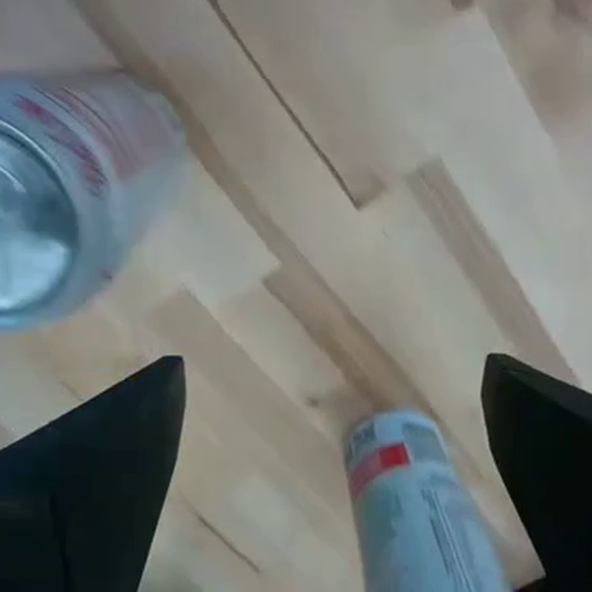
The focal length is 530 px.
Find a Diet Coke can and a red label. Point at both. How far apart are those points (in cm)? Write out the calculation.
Diet Coke can: at (5, 199), depth ≈ 12.3 cm
Red label: at (388, 457), depth ≈ 25.8 cm
Offset in the image plane ≈ 15.2 cm
Depth offset = 25.8 − 12.3 = 13.5 cm
Total distance = √(offset in the image plane² + depth offset²) = √(15.2² + 13.5²) = 20.3 cm
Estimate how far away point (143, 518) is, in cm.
8.2
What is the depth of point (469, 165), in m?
0.244
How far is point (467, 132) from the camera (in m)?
0.239
